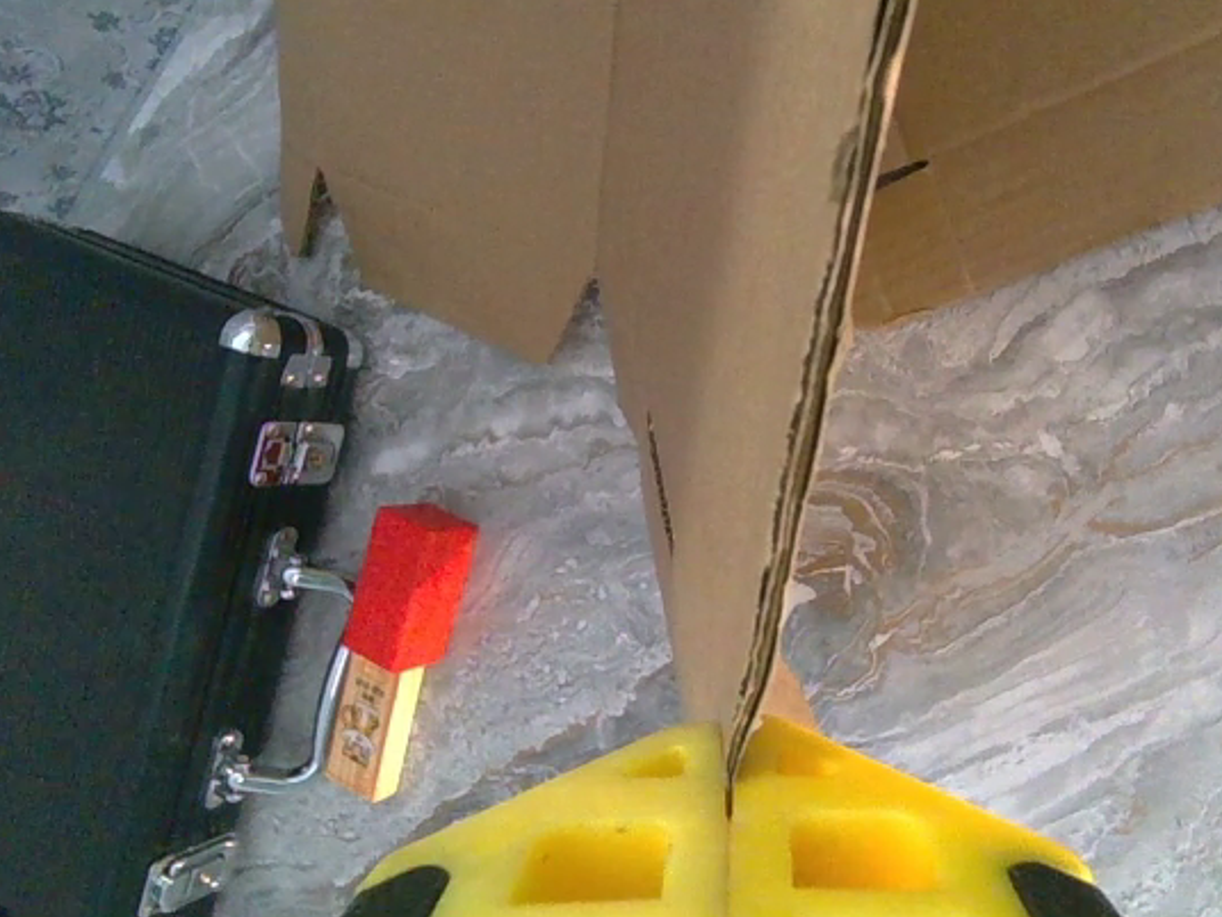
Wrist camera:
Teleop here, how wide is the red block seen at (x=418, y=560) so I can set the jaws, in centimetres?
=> 3.9 centimetres
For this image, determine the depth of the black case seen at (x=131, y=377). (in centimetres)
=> 35.8 centimetres
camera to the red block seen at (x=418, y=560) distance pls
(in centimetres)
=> 34.3 centimetres
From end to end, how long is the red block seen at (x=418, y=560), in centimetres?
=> 6.7 centimetres
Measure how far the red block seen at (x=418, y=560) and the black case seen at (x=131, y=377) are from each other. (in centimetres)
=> 14.2 centimetres
